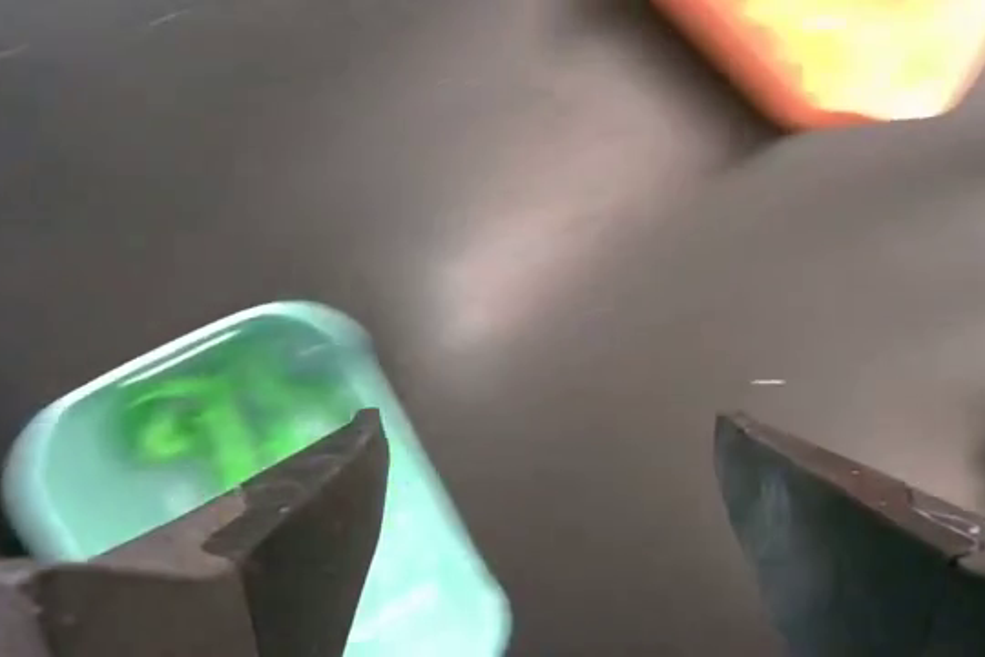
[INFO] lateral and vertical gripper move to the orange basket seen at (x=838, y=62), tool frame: right: 6 inches, up: 3 inches
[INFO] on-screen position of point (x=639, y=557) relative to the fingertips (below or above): below
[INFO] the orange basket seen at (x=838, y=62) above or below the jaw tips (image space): above
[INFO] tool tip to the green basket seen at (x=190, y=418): 6 inches
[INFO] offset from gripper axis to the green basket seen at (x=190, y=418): left: 5 inches, down: 2 inches
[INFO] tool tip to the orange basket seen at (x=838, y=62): 10 inches
